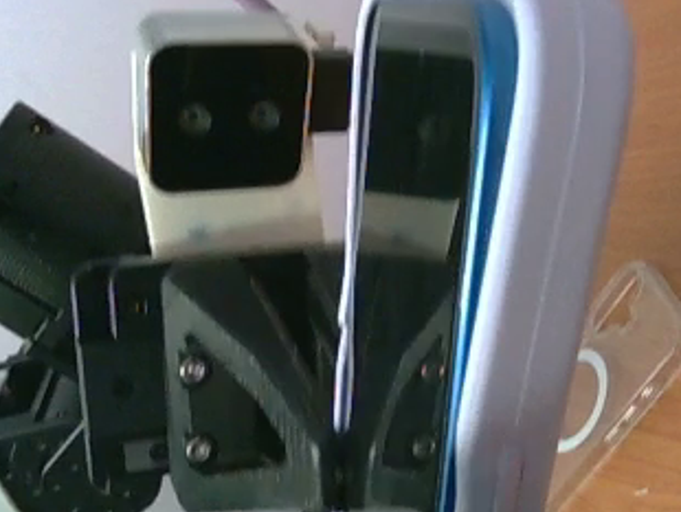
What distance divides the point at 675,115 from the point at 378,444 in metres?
0.395

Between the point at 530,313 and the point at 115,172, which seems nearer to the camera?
the point at 530,313

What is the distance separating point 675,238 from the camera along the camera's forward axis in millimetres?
437

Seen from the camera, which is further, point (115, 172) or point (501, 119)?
point (115, 172)

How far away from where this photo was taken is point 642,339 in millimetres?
416

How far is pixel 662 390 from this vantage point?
0.400 m

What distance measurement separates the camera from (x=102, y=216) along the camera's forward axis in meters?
0.297

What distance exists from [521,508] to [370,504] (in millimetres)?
70

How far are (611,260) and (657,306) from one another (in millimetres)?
72

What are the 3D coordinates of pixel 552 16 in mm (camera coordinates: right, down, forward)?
(19, -21, 76)

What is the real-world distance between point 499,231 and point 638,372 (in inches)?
14.04

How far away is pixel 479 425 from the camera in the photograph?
0.084 meters

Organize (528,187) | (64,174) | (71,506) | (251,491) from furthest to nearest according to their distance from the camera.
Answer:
(71,506)
(64,174)
(251,491)
(528,187)

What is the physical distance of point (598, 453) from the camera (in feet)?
1.379

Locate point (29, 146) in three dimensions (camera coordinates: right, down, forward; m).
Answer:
(-0.107, -0.038, 0.293)

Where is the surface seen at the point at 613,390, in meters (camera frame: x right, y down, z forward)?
(0.133, 0.065, 0.420)

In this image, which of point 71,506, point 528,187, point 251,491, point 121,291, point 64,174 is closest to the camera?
point 528,187

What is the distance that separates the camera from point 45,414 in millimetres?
324

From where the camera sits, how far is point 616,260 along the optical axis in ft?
1.571

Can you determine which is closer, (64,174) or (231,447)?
(231,447)

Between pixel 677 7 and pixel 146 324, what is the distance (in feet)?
1.396

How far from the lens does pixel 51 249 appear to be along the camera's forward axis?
0.952 feet
